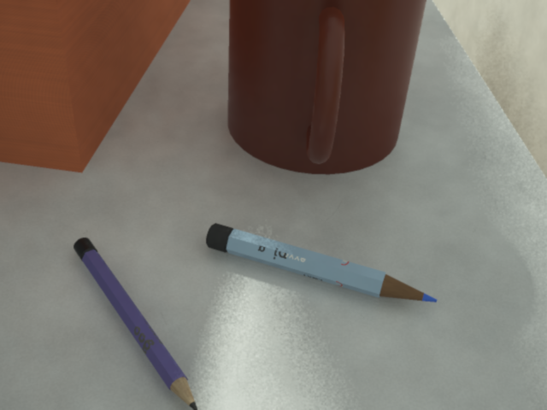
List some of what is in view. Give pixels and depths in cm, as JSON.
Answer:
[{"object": "pencil", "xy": [310, 264], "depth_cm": 25.9}]

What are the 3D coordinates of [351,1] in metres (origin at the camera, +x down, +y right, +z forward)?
(-0.081, 0.031, 0.266)

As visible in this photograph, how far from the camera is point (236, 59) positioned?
30.9cm

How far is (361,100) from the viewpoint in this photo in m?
0.30

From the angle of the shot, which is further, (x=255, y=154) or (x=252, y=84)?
(x=255, y=154)

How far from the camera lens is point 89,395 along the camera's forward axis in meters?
0.22

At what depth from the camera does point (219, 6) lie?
1.531 ft

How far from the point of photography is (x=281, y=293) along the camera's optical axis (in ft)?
0.84

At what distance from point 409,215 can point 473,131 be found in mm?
87

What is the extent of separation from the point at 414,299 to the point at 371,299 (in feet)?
0.05

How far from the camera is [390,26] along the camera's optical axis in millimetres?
280

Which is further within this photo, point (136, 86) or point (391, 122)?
point (136, 86)

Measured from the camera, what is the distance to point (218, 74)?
39.0cm

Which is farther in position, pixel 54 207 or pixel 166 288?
pixel 54 207

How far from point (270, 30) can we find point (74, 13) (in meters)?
0.08

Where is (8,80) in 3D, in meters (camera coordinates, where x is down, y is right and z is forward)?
(-0.053, -0.112, 0.284)

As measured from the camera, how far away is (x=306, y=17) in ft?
0.89
